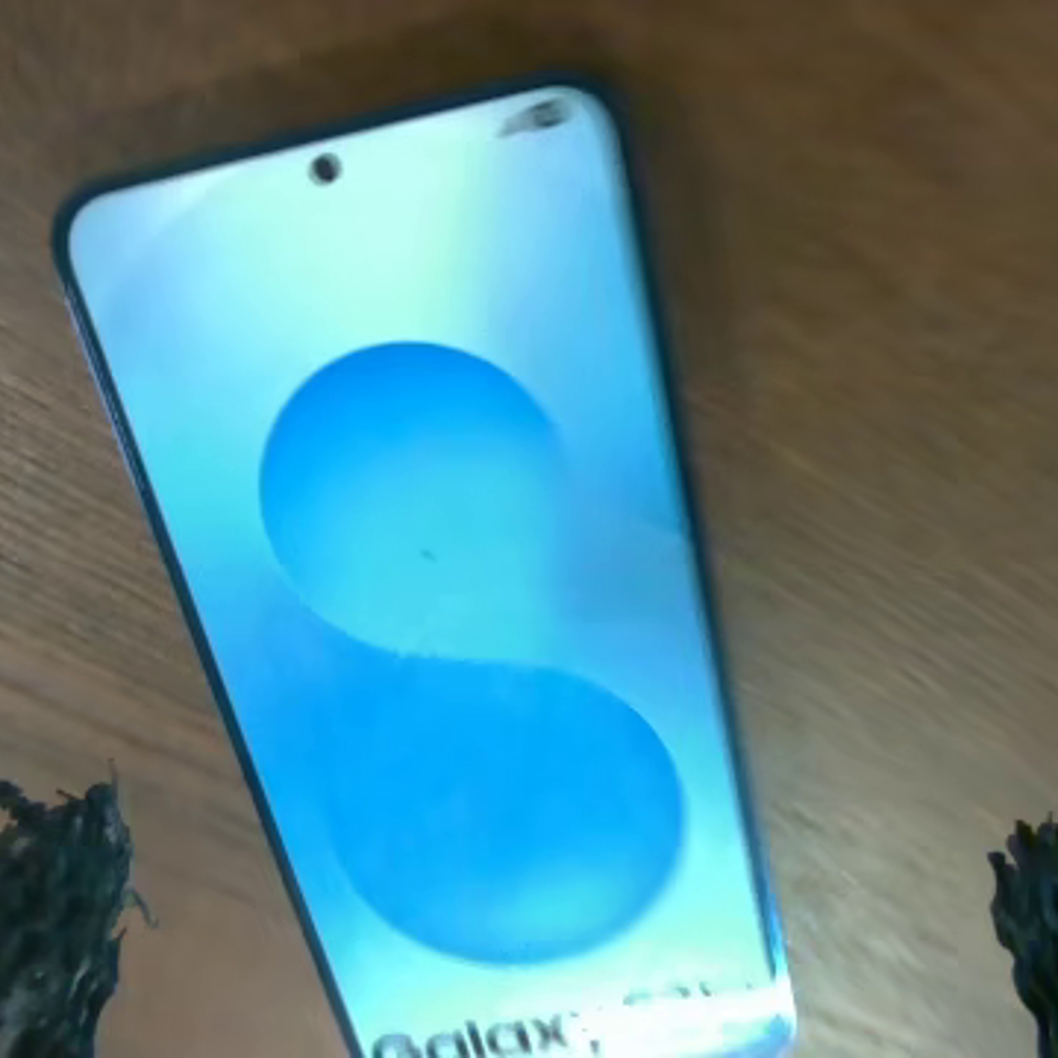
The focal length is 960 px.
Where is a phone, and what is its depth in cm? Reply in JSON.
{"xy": [362, 295], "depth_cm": 12.8}
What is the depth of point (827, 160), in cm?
13.2
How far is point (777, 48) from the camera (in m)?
0.13
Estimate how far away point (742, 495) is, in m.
0.15
